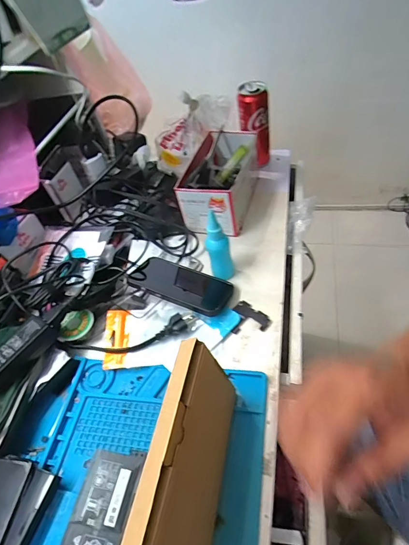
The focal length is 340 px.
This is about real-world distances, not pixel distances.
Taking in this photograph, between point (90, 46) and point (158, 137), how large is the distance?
1.035 feet

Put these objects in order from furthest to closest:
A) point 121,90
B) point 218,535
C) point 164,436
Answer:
point 121,90
point 218,535
point 164,436

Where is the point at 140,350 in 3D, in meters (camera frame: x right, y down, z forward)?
(-0.086, 0.105, 0.463)

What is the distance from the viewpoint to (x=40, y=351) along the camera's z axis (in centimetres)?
45.9

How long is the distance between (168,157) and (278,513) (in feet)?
1.988

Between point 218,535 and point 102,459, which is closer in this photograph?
point 218,535

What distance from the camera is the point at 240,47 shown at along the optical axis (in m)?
0.783

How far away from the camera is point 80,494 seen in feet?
1.190

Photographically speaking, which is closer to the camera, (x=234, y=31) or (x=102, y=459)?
(x=102, y=459)

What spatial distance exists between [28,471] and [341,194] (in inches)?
62.58

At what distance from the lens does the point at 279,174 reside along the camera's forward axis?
68.0cm

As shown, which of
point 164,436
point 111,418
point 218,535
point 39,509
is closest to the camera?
point 164,436

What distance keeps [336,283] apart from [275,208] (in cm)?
98.5

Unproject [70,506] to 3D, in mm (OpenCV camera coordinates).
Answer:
(-141, 246, 360)

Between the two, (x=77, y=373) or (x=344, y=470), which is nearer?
(x=344, y=470)

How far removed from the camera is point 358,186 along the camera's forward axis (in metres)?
1.555

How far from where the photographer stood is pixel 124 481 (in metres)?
0.365

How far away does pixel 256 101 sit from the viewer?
627mm

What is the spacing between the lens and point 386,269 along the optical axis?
57.15 inches

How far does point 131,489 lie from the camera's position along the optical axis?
14.35 inches

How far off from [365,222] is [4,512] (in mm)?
1683

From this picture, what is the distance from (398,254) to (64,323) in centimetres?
141.4

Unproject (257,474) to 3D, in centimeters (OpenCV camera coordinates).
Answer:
(5.6, 21.3, 35.7)
